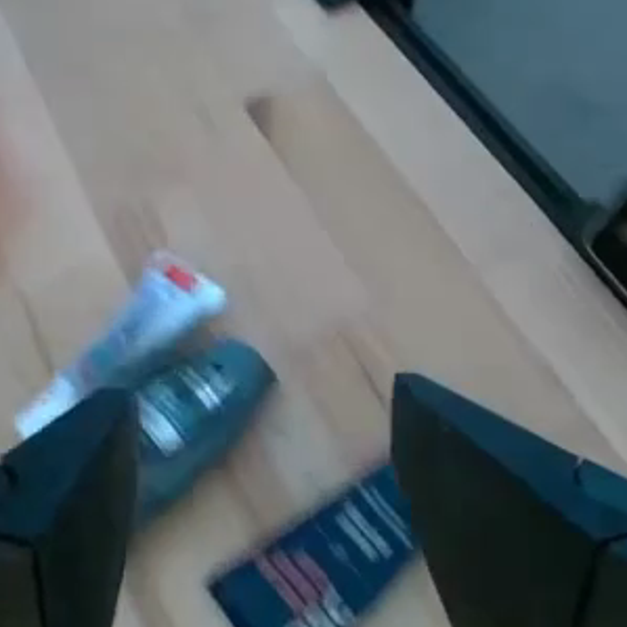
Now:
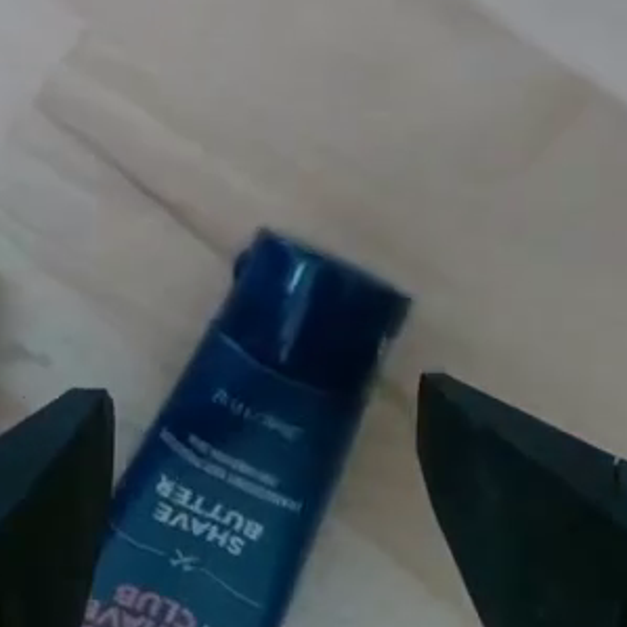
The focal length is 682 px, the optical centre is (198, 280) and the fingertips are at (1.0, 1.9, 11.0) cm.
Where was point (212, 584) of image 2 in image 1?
[348, 569]
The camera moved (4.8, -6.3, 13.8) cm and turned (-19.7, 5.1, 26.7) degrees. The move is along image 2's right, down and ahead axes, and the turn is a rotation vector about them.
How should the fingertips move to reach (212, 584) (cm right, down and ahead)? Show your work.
Match in image 1: (348, 569)
Lens distortion: small
Corrected for the turn = (348, 569) rotated by (19.7, -5.1, -26.7) degrees = (332, 249)
Parallax in y = 249 − 584 = -335 px
Pixels from centre = 249 − 280 = -31 px
Depth = (focal length × move down − pixels from centre × move ahead) / parallax = (682 × (-6.3) − (-31) × 13.8) / (-335) = (-4296.6 − (-427.8)) / (-335) = -3868.8 / (-335) = 11.5 cm
Right of the camera = (x − centre x) × depth / focal length = (212 − 198) × 11.5 / 682 = 0.2 cm
Down from the camera = (y − centre y) × depth / focal length = (584 − 280) × 11.5 / 682 = 5.1 cm
Offset = (right, down, depth) − fingertips = (0.2, 5.1, 11.5) − (1.0, 1.9, 11.0) = (-0.8, 3.2, 0.5) cm
Would the fingertips close on that exact spot? no
